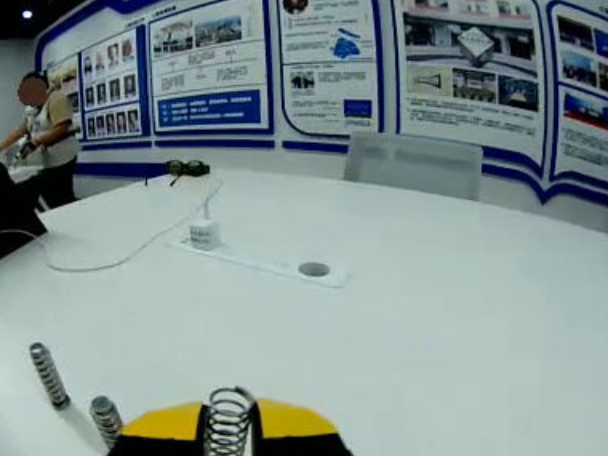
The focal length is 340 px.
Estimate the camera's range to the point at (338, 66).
197 centimetres

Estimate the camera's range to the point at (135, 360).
24 centimetres

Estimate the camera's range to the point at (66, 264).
40 centimetres

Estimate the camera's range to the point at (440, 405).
22 centimetres

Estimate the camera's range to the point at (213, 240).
48 centimetres

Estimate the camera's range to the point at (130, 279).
38 centimetres

